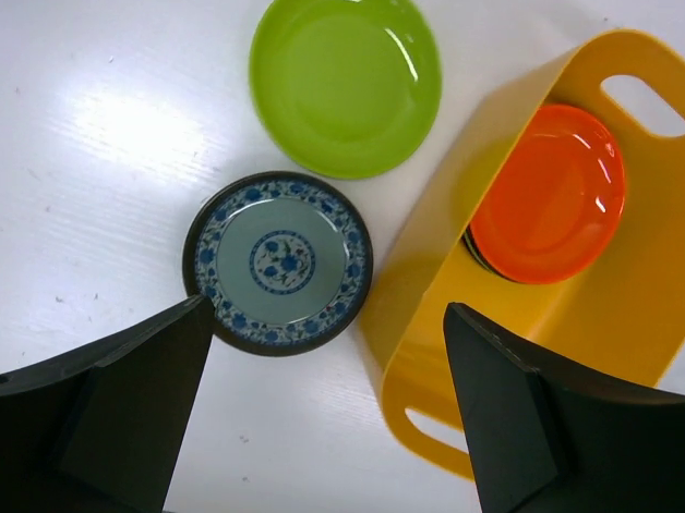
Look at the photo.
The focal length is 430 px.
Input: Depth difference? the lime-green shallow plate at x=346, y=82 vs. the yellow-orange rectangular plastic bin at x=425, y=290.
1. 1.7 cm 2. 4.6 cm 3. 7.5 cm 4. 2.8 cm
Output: 3. 7.5 cm
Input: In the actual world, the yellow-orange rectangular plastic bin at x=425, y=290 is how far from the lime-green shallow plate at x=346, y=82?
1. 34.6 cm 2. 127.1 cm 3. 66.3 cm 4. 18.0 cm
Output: 4. 18.0 cm
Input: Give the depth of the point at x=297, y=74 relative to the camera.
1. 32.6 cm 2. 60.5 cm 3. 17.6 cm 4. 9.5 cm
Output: 1. 32.6 cm
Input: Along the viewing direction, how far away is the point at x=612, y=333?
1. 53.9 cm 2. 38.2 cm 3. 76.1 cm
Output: 2. 38.2 cm
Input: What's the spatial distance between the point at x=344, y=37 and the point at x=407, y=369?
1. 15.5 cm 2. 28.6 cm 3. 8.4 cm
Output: 2. 28.6 cm
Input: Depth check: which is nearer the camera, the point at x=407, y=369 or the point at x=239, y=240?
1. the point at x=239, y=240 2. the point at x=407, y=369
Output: 1. the point at x=239, y=240
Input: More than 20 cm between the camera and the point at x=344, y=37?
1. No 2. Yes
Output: 2. Yes
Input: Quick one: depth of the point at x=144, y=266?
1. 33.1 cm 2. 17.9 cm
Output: 1. 33.1 cm
